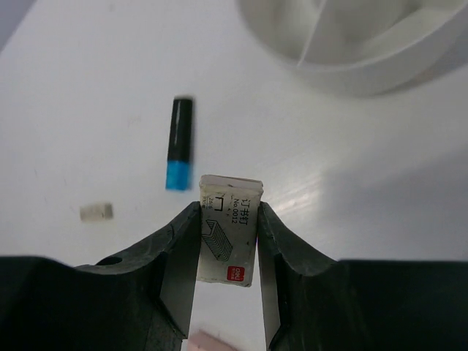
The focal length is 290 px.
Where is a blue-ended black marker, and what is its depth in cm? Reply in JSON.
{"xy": [178, 175], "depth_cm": 31.6}
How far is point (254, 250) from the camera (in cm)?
14.1
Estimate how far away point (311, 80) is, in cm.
26.1
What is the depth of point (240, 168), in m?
0.29
